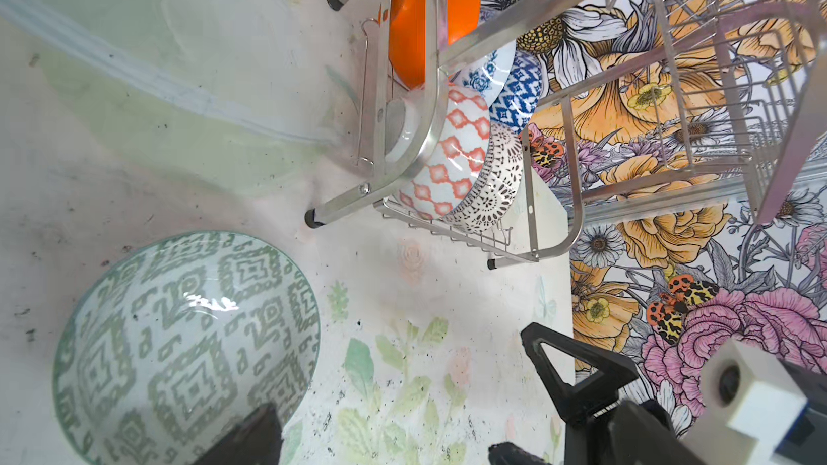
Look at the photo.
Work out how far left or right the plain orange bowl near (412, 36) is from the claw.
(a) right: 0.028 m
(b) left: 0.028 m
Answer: b
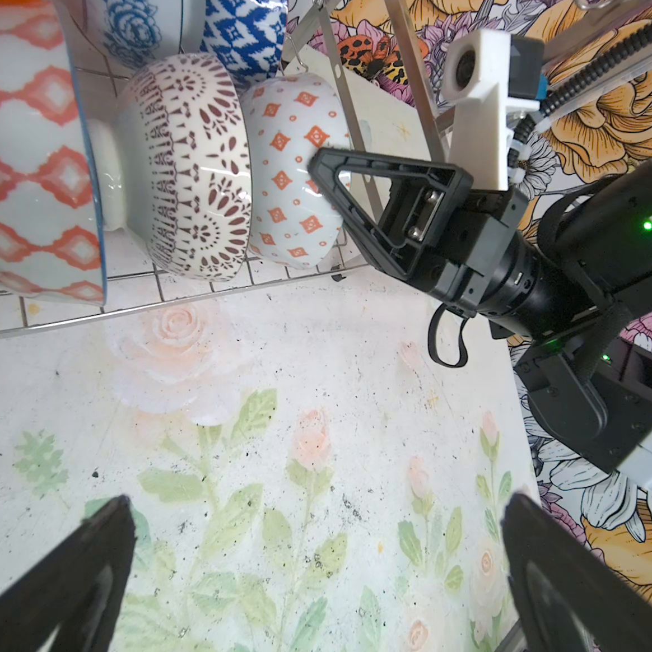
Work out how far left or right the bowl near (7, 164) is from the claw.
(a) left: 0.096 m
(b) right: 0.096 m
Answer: a
